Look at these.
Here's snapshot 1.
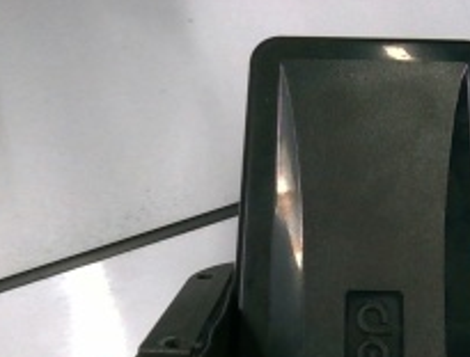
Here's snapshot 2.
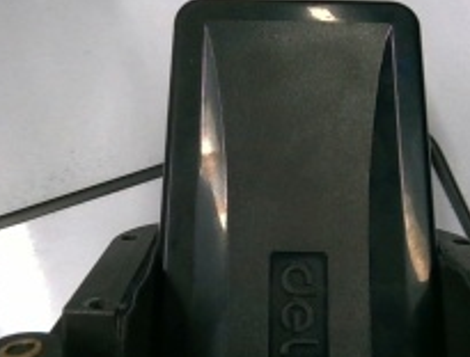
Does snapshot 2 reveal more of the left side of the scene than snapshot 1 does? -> No
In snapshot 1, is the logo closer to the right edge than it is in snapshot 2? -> Yes
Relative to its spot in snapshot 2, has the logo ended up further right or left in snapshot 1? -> Right
